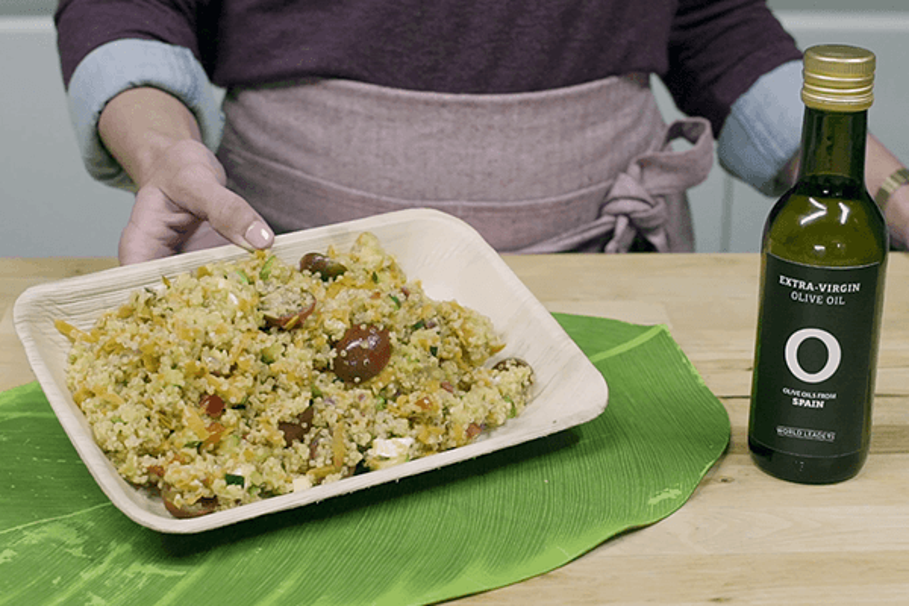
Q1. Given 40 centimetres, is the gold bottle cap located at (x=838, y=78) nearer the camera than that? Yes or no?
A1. no

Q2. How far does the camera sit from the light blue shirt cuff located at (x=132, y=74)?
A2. 100 centimetres

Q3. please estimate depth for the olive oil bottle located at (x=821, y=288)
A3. 73 centimetres

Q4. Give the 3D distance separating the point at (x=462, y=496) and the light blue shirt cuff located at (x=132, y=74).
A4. 39 centimetres

